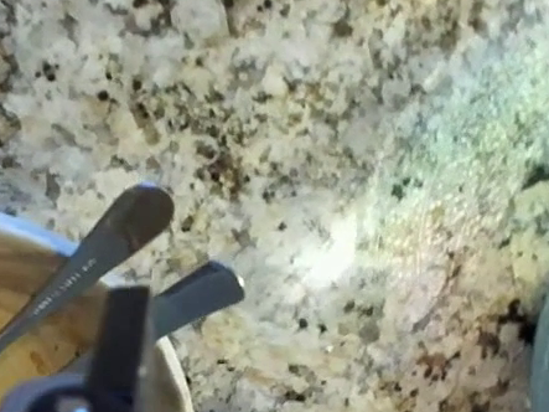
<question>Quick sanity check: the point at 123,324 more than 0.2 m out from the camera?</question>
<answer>No</answer>
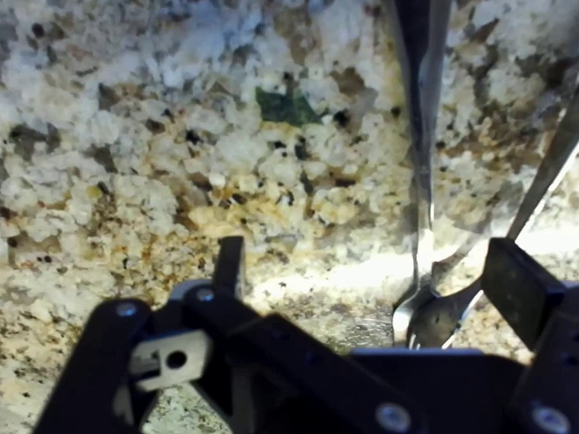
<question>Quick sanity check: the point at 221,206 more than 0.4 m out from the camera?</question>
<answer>No</answer>
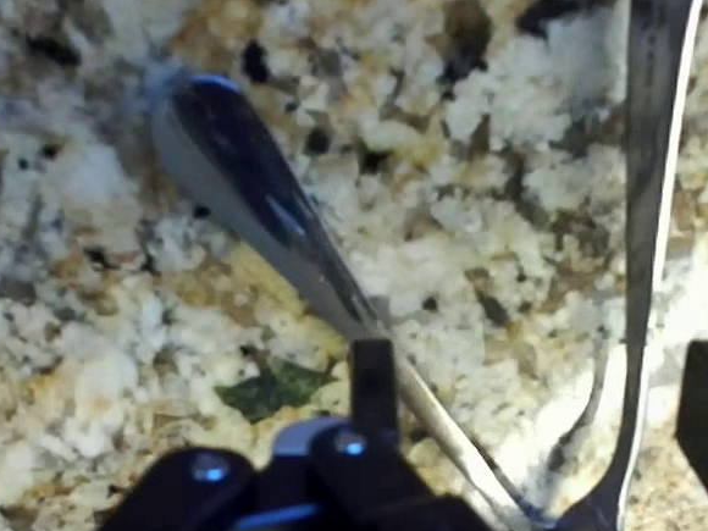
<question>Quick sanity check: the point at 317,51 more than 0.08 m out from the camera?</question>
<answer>Yes</answer>
